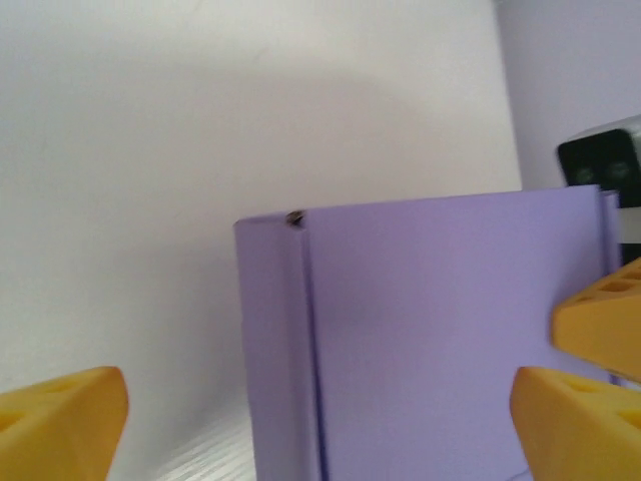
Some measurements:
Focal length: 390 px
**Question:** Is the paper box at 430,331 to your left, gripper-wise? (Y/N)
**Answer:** N

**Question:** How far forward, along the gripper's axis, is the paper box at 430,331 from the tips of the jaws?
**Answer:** 1.0 inches

